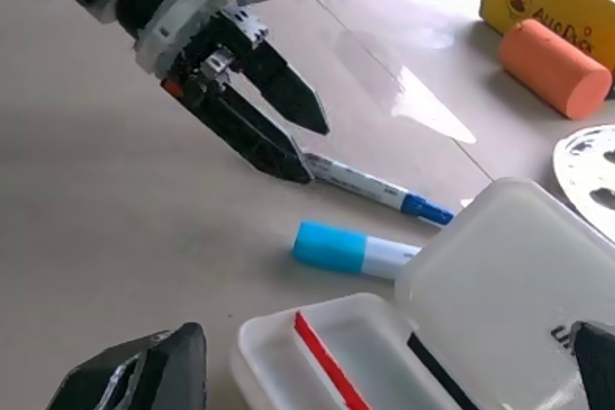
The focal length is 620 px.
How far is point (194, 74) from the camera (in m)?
0.322
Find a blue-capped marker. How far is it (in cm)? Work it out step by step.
Location: (323, 246)
Edges: (350, 271), (360, 233)
Span in the image = √((360 - 350)² + (271 - 233)²) = 39 px
Real span ≈ 2.0 cm
Depth = focal length × real span / span in the image = 620 × 2.0 / 39 = 31.8 cm
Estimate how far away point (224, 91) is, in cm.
33.2
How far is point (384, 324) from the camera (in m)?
0.295
